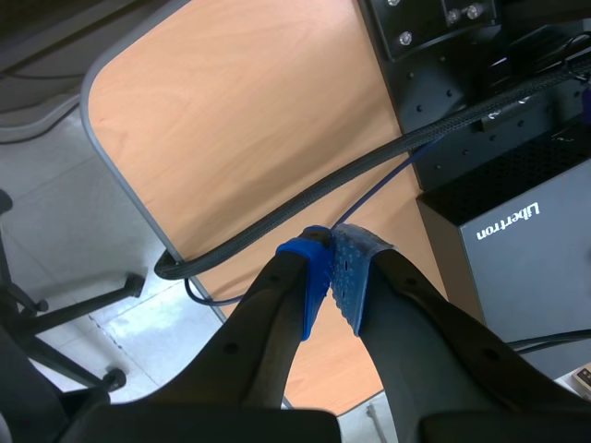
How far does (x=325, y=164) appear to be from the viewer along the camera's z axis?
1.093 feet

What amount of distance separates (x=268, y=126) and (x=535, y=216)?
0.782ft

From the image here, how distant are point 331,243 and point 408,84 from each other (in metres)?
0.240

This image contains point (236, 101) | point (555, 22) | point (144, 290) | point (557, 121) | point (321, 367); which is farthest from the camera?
point (144, 290)

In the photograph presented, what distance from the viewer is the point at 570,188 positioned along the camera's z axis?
0.300 m

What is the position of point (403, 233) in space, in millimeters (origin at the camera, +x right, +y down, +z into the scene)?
(109, 5, 380)

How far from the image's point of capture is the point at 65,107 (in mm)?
949

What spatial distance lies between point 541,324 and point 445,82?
255 millimetres

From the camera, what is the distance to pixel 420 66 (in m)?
0.307

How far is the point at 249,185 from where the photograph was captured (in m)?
0.328

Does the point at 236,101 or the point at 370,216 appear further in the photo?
the point at 370,216

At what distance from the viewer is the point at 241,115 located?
302 mm

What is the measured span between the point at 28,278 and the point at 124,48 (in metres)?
1.149

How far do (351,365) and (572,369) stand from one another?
245 millimetres

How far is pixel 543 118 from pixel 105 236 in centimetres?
114.1

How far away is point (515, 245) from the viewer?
1.027 ft

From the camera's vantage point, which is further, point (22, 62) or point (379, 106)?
point (22, 62)

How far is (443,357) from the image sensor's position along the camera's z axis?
0.071 meters

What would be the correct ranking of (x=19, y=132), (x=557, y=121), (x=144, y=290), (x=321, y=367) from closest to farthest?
(x=557, y=121) → (x=321, y=367) → (x=19, y=132) → (x=144, y=290)

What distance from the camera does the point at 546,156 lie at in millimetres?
321

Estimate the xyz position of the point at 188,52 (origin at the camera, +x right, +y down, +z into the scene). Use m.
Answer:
(-0.084, -0.135, 0.276)

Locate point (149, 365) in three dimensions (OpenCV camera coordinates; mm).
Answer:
(-557, 514, 1345)

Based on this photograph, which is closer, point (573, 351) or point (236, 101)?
point (236, 101)
